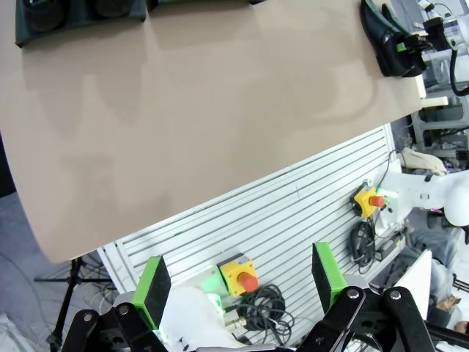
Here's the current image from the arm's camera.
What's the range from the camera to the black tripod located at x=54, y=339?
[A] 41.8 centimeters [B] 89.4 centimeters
A
